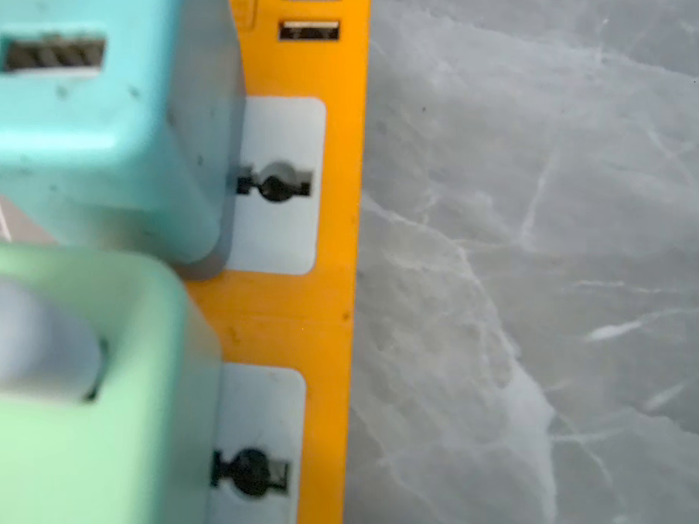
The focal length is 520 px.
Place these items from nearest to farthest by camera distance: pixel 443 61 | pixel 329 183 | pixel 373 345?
pixel 329 183
pixel 373 345
pixel 443 61

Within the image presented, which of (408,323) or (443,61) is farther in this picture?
(443,61)

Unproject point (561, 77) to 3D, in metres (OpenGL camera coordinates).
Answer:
(0.051, 0.043, -0.145)

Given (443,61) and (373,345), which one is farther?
(443,61)

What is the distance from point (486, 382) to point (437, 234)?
0.034m

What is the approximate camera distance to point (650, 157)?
14.0 centimetres

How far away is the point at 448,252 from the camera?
0.130 m

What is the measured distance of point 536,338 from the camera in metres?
0.126

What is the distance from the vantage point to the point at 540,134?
140 millimetres

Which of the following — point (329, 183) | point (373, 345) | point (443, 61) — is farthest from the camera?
point (443, 61)

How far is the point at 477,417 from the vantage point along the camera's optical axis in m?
0.120

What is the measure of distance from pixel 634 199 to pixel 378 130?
0.061m

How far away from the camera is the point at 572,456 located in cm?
11.9

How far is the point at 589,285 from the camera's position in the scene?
0.130 metres

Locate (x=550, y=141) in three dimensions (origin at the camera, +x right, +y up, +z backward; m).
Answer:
(0.047, 0.027, -0.140)

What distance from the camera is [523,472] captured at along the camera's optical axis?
117 millimetres

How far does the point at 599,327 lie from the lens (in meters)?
0.128

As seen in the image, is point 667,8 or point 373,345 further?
point 667,8

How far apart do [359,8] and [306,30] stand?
0.012m

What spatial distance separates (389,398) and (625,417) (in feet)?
0.160

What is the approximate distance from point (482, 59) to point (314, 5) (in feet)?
0.175

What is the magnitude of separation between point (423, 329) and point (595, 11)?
0.091 m

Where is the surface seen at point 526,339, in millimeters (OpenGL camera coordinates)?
(38, -17, -126)
